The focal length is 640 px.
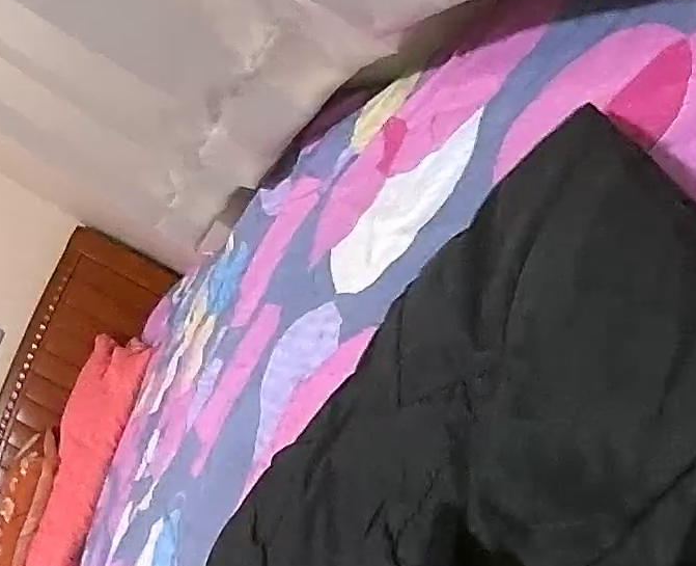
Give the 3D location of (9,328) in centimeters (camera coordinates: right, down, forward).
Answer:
(-104.3, 9.8, 173.7)

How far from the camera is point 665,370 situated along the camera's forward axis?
0.10m

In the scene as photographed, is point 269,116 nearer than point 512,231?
No

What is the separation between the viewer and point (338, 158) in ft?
1.73

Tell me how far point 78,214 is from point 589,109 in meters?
1.76

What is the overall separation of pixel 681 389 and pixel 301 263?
37.8 cm

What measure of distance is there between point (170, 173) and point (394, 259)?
0.57 meters

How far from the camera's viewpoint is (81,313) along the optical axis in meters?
1.76

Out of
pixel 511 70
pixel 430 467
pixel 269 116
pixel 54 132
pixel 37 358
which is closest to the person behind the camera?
pixel 430 467

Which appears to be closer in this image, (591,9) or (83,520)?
(591,9)

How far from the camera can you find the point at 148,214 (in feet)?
3.13

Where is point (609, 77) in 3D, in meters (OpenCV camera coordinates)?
(0.087, -0.075, 0.203)

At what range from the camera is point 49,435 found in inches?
60.95

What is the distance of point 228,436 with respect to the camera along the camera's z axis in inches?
16.87

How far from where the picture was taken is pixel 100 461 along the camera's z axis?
1.29 m

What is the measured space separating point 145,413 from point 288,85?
0.69 m

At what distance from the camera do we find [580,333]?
0.12 metres

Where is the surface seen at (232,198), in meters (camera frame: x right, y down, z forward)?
(-0.149, -0.107, 0.801)

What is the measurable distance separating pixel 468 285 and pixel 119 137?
0.69 m

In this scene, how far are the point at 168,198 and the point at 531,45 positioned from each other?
0.68 m

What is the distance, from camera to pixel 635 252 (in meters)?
0.12

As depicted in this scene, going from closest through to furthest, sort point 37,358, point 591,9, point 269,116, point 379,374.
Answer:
1. point 379,374
2. point 591,9
3. point 269,116
4. point 37,358

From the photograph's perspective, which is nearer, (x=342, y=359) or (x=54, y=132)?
(x=342, y=359)
